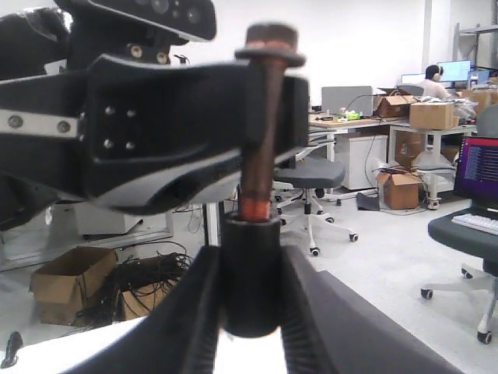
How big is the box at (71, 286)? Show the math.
Actual span ≈ 41.1 cm
Endpoints: (69, 325), (75, 247)
Span in the image = sqrt((75 - 69)^2 + (325 - 247)^2) = 78 px
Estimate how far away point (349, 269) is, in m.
2.198
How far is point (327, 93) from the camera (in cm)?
371.7
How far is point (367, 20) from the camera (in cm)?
450.6
